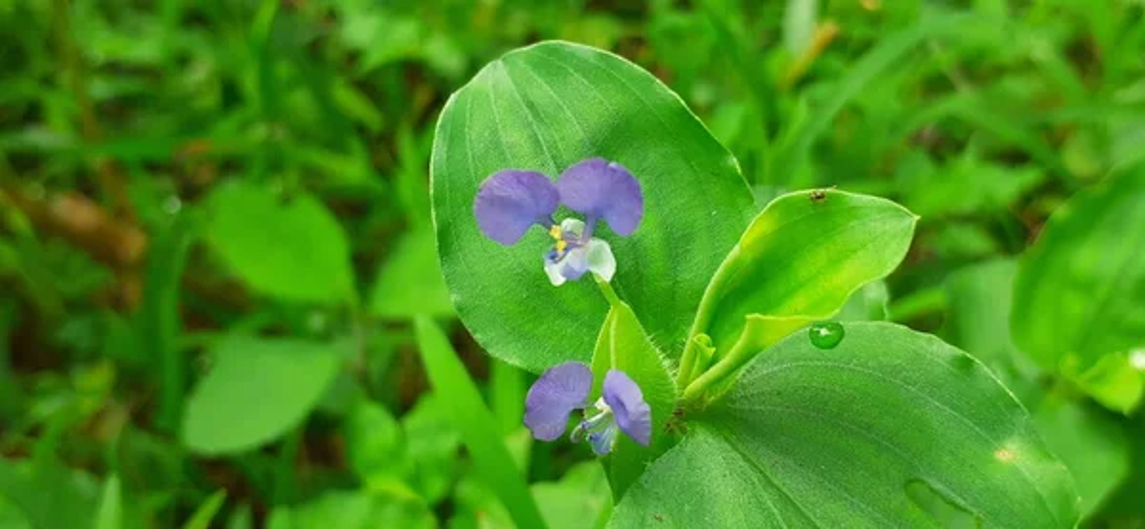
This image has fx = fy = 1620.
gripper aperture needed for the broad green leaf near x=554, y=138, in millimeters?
39 mm.

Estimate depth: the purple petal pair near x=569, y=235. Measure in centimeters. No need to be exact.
19 cm.

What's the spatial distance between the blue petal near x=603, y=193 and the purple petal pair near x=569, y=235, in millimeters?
9 mm.

